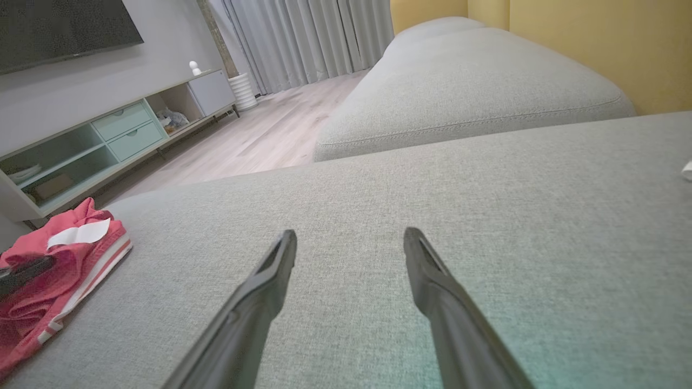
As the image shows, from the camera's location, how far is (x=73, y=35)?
1677 millimetres

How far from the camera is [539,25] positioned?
80.4cm

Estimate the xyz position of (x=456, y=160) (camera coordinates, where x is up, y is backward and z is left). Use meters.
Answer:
(0.052, -0.247, -0.103)

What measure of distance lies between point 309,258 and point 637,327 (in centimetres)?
16.4

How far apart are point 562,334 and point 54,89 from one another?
268.1 cm

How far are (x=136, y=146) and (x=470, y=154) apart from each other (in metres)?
2.307

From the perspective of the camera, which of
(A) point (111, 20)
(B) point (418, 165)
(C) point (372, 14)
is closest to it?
(B) point (418, 165)

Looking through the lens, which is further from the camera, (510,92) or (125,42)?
(125,42)

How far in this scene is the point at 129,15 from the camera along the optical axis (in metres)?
2.036

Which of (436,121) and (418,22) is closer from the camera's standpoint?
(436,121)

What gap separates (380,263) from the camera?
6.33 inches

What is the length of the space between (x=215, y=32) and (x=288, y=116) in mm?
1480

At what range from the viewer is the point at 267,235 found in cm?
21.8

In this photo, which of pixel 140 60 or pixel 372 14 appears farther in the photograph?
pixel 372 14

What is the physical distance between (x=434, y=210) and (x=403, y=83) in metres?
0.498

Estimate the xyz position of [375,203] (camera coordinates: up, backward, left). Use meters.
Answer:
(0.010, -0.214, -0.024)

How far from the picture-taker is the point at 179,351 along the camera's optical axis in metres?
0.151

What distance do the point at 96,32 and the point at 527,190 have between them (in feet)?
9.368

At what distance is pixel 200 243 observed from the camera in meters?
0.238

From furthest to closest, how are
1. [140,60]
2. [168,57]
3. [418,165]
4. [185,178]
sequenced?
1. [168,57]
2. [140,60]
3. [185,178]
4. [418,165]

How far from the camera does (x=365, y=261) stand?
166 millimetres

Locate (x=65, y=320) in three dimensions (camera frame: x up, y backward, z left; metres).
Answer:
(-0.085, -0.205, 0.229)

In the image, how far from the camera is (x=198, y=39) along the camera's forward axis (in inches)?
109.52
